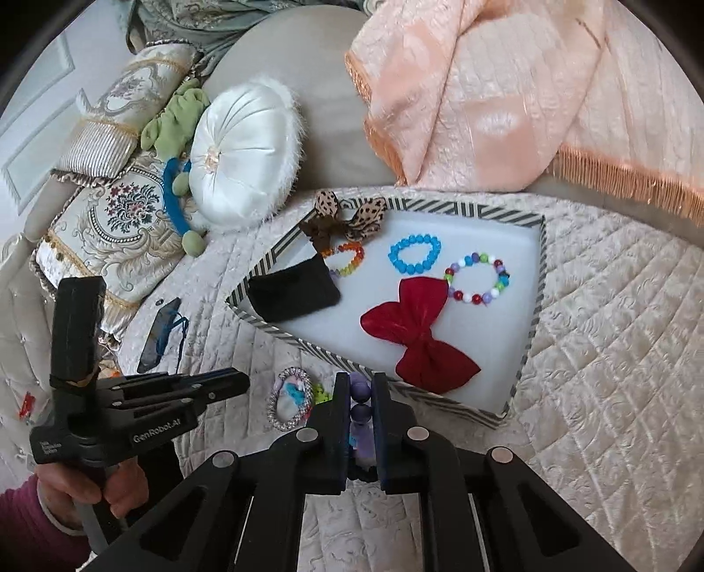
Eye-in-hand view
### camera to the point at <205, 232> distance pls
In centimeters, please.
Approximately 66.5 cm.

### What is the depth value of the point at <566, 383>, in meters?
I'd estimate 0.160 m.

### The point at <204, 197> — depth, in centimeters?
Roughly 53.2 cm from the viewpoint.

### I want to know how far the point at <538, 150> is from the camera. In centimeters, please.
25.0 cm.

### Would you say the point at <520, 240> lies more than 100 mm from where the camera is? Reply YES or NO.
YES

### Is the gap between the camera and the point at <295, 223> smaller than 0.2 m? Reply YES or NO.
NO

